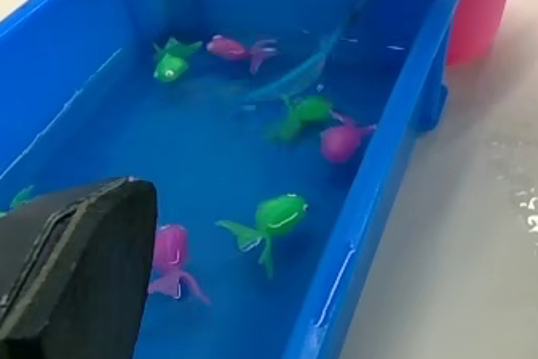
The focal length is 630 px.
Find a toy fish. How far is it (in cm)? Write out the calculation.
Pixel: (276, 216)
Endpoints: (243, 250), (296, 195)
Span in pixels = sqrt((296 - 243)^2 + (250 - 195)^2) = 76 px
Real span: about 3.2 cm
Depth = focal length * real span / span in pixels = 630 * 3.2 / 76 = 26.5 cm
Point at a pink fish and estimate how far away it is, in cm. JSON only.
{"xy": [170, 256], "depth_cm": 25.3}
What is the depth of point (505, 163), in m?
0.32
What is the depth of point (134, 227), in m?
0.08
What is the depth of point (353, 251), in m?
0.19
